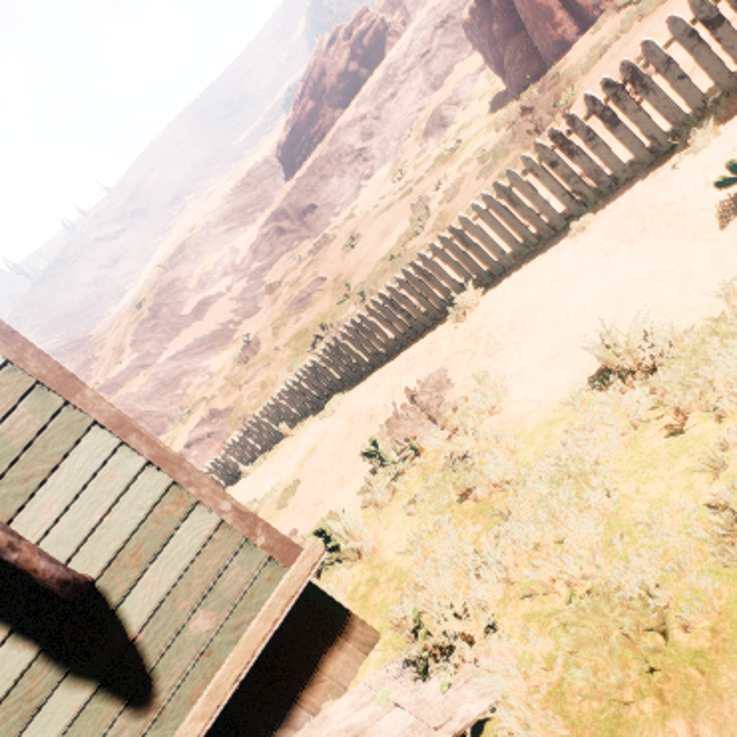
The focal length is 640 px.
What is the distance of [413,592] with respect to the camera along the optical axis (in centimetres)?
450

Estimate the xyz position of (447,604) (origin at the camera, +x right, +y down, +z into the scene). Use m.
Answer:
(0.52, 1.56, 4.05)

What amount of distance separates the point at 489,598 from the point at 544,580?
1.42ft

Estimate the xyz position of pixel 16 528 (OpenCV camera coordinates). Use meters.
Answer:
(-2.20, 1.00, 3.77)

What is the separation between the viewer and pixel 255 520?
14.2 ft

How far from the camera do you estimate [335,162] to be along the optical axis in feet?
154

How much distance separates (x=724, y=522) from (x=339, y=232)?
3242 centimetres

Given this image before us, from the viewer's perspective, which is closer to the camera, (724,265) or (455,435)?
(724,265)

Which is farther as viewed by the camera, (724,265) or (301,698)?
(724,265)

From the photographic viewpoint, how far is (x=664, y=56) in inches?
269

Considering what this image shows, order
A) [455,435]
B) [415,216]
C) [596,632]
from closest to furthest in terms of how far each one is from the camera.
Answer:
[596,632] → [455,435] → [415,216]

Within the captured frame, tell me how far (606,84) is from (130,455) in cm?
616

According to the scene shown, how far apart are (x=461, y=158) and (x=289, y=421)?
15888 millimetres

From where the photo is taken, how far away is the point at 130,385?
38196 mm

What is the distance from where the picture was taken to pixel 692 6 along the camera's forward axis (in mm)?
6462

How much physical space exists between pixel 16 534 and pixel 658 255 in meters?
5.32

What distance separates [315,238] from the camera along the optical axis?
147 feet

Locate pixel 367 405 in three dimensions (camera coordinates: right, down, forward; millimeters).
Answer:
(-29, 662, 10827)

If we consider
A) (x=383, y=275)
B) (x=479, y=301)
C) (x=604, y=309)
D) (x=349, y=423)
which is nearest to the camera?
(x=604, y=309)

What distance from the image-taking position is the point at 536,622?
11.3 feet

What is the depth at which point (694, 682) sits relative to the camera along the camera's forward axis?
8.12 ft

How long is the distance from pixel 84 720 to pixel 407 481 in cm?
376
